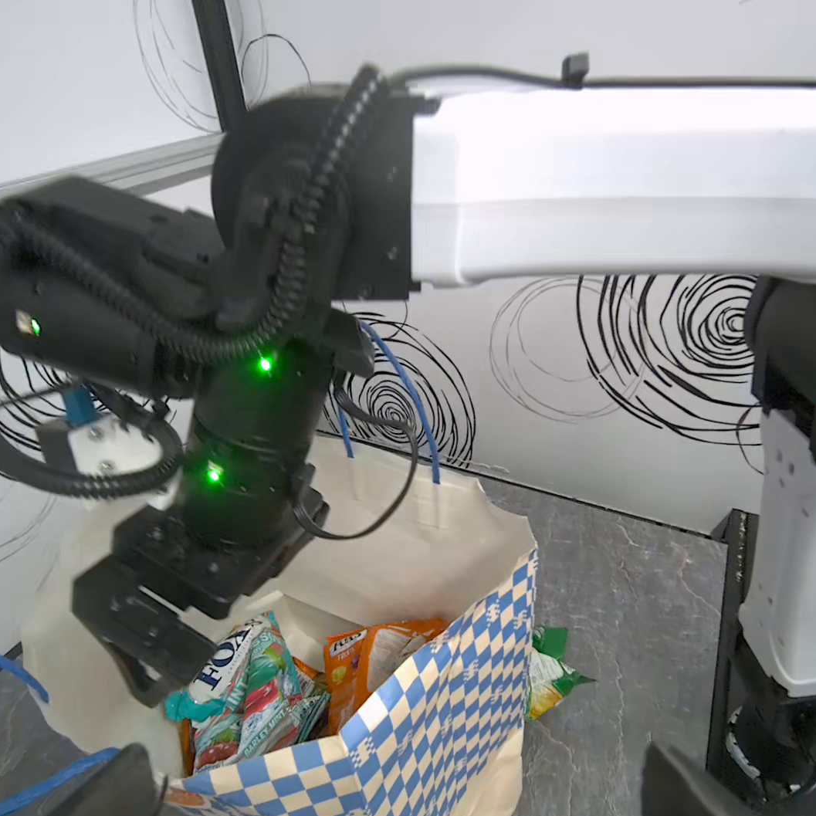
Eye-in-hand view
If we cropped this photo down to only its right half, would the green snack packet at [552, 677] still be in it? yes
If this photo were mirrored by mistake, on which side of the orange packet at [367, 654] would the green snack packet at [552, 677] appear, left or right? left
